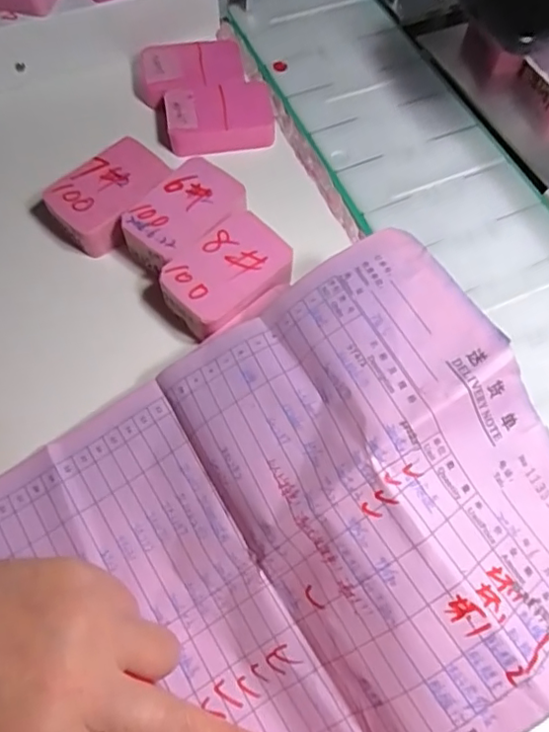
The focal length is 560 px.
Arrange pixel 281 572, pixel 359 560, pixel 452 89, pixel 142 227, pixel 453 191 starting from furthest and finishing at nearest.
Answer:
pixel 452 89 → pixel 453 191 → pixel 142 227 → pixel 281 572 → pixel 359 560

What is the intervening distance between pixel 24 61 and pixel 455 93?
1.025 feet

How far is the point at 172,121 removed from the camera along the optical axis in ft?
1.22

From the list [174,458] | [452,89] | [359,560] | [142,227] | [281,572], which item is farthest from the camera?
[452,89]

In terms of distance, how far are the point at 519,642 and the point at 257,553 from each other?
0.11 meters

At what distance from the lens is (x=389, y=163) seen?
0.38 m

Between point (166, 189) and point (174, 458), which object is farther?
point (166, 189)

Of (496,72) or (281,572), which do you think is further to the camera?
(496,72)

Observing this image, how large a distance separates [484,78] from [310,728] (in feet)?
1.48

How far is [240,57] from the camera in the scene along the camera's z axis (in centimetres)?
40.7

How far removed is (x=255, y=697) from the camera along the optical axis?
0.822 ft

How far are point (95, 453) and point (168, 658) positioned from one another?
0.10 meters

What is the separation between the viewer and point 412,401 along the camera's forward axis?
0.758 ft

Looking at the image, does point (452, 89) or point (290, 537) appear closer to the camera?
point (290, 537)

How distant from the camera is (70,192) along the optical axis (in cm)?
33.7

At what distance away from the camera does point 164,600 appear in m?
0.27

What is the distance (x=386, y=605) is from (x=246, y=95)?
332 millimetres

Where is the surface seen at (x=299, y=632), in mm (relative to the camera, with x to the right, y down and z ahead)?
(11, 116, 246)

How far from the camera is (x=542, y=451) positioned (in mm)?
239

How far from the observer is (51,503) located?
279 mm

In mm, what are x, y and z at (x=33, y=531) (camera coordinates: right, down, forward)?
(-118, 81, 276)

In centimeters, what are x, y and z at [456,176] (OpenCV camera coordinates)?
(12.2, -12.6, 37.1)

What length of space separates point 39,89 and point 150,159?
140 millimetres
